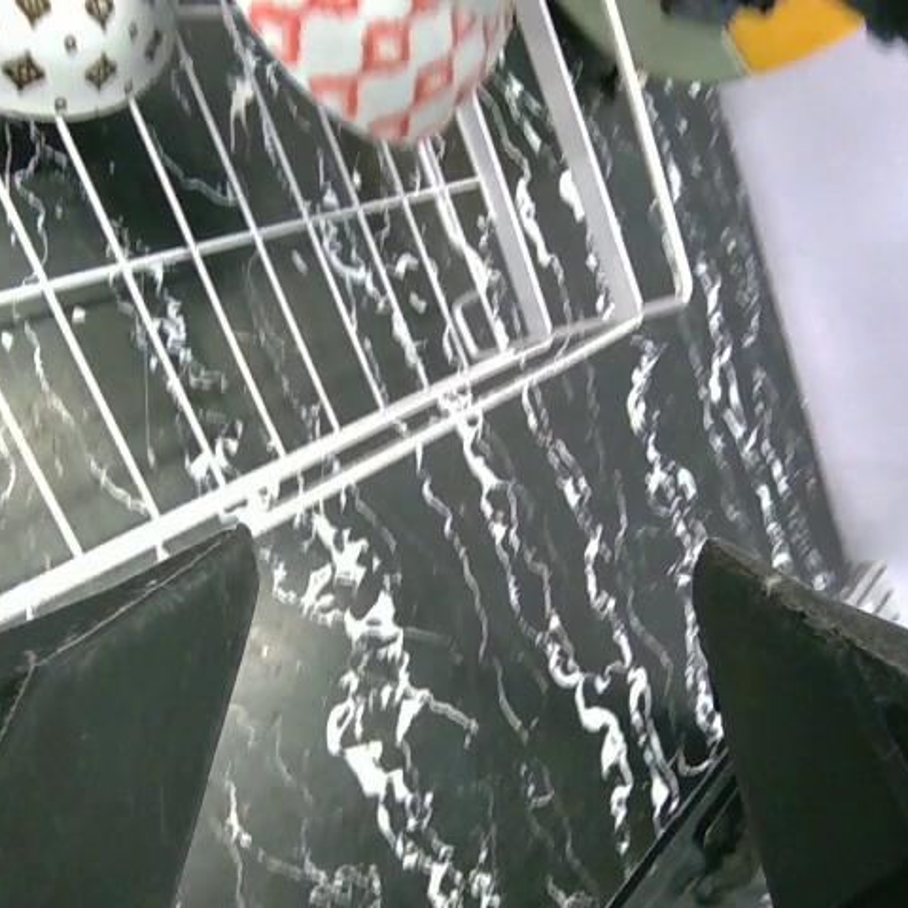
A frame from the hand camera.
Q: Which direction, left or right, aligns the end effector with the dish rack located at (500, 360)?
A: Right.
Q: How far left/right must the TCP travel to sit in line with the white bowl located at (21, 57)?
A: 13.4 cm left.
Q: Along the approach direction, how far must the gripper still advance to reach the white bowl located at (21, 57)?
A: 14.7 cm.
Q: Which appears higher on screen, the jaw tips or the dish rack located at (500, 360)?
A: The dish rack located at (500, 360).
